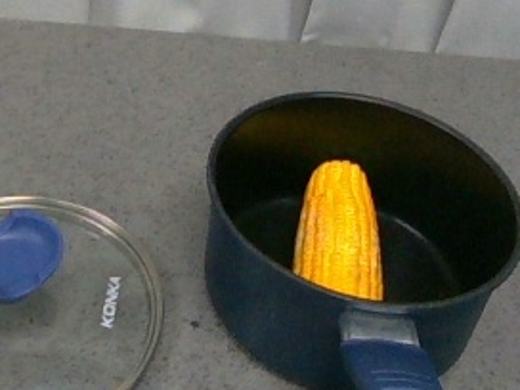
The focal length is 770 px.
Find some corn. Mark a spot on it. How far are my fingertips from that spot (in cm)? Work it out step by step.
Where the fingertips would meet: at (240, 228), depth ≈ 10.2 cm
Corn: at (337, 259), depth ≈ 39.7 cm
Ahead = object depth - fingertip depth = 39.7 - 10.2 = 29.5 cm
Right of the fingertips ≈ 8.0 cm
Down from the fingertips ≈ 7.0 cm
Straight-line distance = sqrt(ahead^2 + right^2 + down^2) = sqrt(29.5^2 + 8.0^2 + 7.0^2) = 31.4 cm
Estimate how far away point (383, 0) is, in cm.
67.9
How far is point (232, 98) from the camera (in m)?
0.63
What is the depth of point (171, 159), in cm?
55.3
